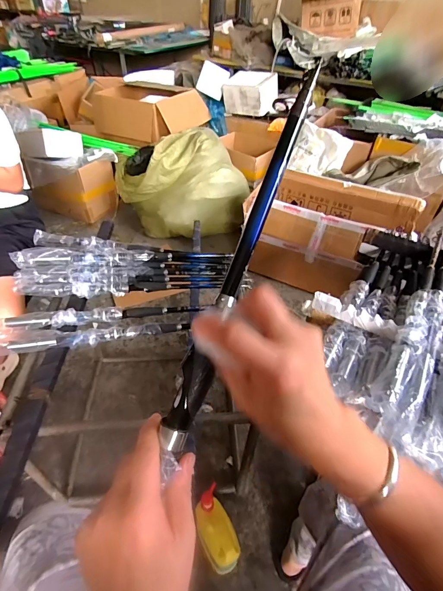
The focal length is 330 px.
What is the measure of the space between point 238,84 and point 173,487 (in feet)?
8.24

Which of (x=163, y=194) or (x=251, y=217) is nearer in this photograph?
(x=251, y=217)

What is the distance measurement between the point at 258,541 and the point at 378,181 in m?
1.73

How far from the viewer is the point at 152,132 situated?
82.95 inches

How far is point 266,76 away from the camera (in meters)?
2.25

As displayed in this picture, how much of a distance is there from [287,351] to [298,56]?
2560mm

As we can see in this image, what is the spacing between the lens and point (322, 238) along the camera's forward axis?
1.46m

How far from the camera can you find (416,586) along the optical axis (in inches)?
10.02

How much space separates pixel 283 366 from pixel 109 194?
2.08 m

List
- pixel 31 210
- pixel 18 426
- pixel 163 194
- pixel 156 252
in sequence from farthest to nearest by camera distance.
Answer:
pixel 163 194 → pixel 31 210 → pixel 156 252 → pixel 18 426

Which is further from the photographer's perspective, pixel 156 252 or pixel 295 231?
pixel 295 231

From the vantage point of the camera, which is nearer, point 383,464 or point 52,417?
point 383,464

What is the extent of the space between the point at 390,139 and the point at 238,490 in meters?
1.76

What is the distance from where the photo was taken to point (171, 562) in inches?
8.91

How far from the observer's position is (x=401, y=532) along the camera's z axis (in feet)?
0.81

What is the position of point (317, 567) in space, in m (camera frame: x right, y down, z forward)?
(0.147, 0.418, 0.504)

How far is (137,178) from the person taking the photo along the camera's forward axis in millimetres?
1857

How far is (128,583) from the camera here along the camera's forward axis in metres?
0.21

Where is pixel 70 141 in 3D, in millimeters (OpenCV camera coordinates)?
(-896, -911, 1949)

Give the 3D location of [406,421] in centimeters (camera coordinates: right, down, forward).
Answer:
(31.4, 21.3, 55.6)

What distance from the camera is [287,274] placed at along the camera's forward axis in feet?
5.27

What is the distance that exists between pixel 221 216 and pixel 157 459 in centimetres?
168.4

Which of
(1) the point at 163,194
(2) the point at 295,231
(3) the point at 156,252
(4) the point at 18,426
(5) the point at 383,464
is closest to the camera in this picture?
(5) the point at 383,464
